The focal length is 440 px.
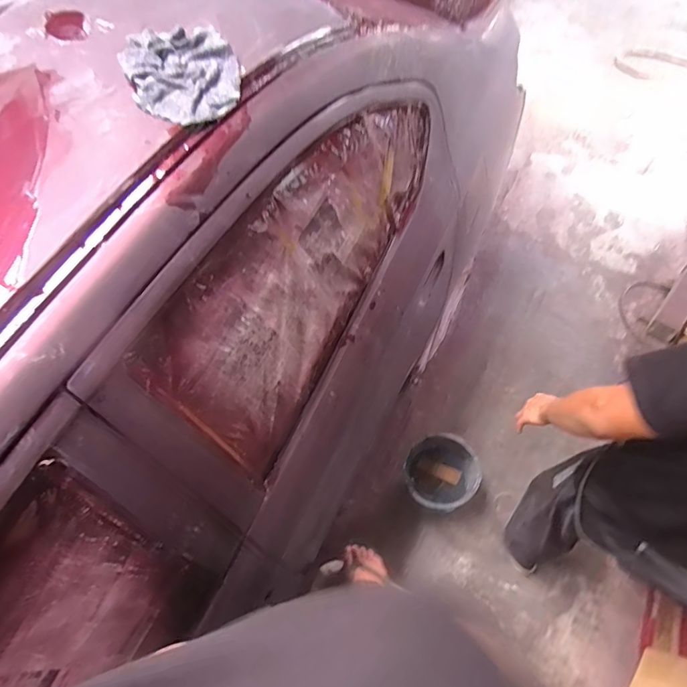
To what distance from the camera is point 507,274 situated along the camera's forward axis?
2.044 metres

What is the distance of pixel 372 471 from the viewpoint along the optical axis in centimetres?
178.0

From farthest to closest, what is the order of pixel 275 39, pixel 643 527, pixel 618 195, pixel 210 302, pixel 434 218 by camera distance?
pixel 618 195 > pixel 434 218 > pixel 643 527 > pixel 275 39 > pixel 210 302

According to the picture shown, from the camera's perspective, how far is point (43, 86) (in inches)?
22.65

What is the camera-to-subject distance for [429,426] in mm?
1846

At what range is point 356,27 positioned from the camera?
0.774 meters

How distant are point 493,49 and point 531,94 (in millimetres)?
1287

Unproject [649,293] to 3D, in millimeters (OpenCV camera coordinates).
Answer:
(1299, -212, 1851)

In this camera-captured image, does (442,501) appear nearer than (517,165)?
Yes

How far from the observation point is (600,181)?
210.2cm

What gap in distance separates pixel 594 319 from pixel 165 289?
1.849m

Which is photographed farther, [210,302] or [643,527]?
[643,527]

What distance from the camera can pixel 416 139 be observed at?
0.926m

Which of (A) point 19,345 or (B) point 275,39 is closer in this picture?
(A) point 19,345

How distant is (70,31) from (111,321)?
44.4 cm

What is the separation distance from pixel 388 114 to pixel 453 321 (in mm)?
1252

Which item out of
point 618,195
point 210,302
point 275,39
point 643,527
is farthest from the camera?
point 618,195

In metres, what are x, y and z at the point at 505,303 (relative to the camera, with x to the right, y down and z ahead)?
(0.740, -0.181, 1.984)

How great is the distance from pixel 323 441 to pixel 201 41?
708 mm

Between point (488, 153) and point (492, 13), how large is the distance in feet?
1.117

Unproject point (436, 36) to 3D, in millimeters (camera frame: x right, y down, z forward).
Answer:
(205, -679, 963)

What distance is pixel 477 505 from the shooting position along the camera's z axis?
5.417ft

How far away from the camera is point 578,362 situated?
71.06 inches
